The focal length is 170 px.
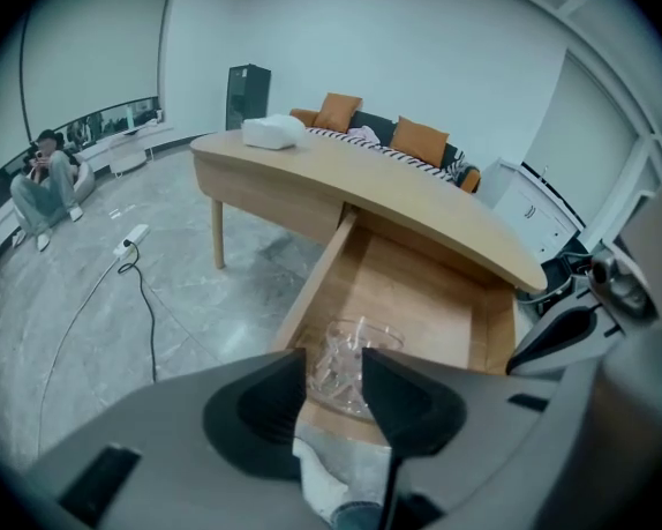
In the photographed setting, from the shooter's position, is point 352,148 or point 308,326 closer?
point 308,326

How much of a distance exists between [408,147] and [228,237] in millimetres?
1647

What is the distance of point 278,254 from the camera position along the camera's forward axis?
28.65 inches

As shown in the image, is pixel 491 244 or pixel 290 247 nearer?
pixel 491 244

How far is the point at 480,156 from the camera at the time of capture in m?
1.276

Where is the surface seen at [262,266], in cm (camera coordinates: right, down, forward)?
(-27.4, 0.5, 67.1)

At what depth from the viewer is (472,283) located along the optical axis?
11.99 inches

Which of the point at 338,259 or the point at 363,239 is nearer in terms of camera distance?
the point at 338,259

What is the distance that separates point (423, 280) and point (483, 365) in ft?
0.630

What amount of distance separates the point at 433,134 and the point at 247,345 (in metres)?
2.054

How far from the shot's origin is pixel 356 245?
31.5 cm

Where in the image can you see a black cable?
[152, 335]

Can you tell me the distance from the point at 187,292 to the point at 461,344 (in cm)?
79.2

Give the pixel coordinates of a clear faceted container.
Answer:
[359, 338]

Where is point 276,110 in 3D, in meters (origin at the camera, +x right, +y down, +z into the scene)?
(-0.748, -2.079, 1.836)

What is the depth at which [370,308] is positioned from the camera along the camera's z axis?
25.6cm

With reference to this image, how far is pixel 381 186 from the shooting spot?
27.5cm

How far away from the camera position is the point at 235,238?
2.435 feet

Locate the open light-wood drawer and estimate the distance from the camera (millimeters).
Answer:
(419, 293), 279 millimeters

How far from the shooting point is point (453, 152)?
4.411ft

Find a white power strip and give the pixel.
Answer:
[135,236]
